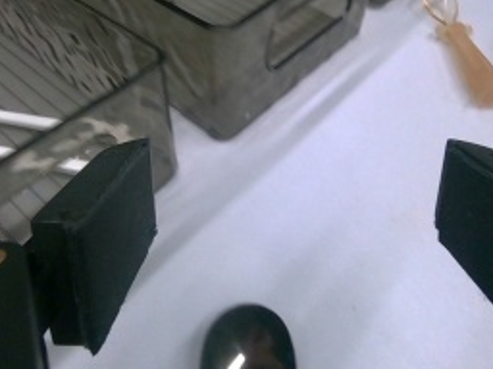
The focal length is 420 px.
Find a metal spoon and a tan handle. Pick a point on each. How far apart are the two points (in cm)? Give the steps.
Metal spoon: pixel (247, 343), depth ≈ 15.4 cm
Tan handle: pixel (488, 89), depth ≈ 26.2 cm
Difference across the image ≈ 18.3 cm
Depth difference = 26.2 − 15.4 = 10.8 cm
Distance = √(difference across the image² + depth difference²) = √(18.3² + 10.8²) = 21.2 cm
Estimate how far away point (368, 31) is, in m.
0.314
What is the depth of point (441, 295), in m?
0.187
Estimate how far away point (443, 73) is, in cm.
28.6
